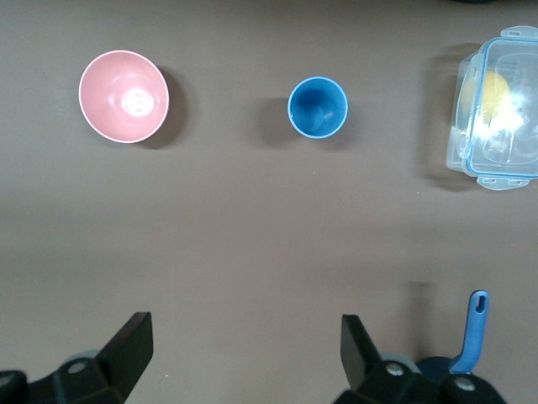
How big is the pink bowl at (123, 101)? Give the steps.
Actual size ≈ 13.7 cm
Opposite edges: (123, 50), (123, 142)
Size in the image = 142 - 50 = 92 px
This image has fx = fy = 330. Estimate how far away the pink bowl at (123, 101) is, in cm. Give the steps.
Distance from the camera = focal length · actual size / size in the image = 330 · 13.7 / 92 = 49.1 cm
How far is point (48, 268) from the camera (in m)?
0.581
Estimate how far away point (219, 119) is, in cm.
54.9
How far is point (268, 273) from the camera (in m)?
0.592
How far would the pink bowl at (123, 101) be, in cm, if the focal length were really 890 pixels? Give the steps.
Distance from the camera = focal length · actual size / size in the image = 890 · 13.7 / 92 = 132.5 cm
